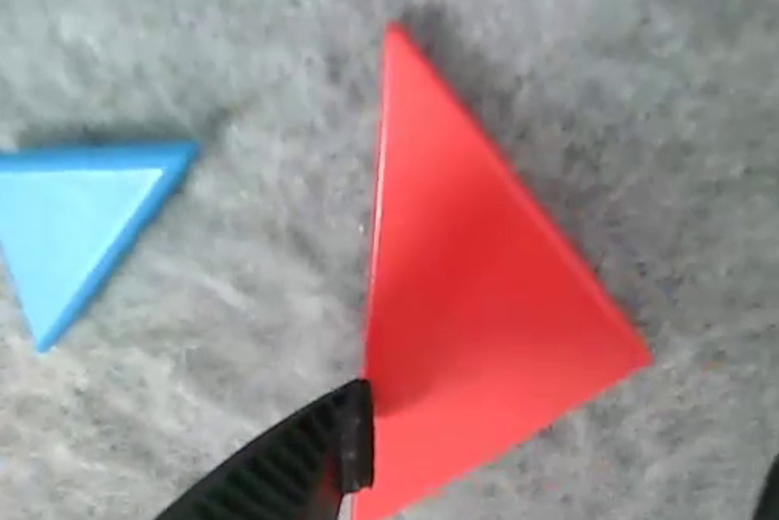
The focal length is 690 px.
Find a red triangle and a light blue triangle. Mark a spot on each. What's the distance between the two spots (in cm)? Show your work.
Red triangle: pixel (478, 285), depth ≈ 11.5 cm
Light blue triangle: pixel (70, 217), depth ≈ 10.8 cm
Offset in the image plane ≈ 6.5 cm
Depth offset = 11.5 − 10.8 = 0.7 cm
Total distance = √(offset in the image plane² + depth offset²) = √(6.5² + 0.7²) = 6.5 cm
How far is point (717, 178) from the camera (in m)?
0.113
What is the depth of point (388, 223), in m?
0.111
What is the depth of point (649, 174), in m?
0.112
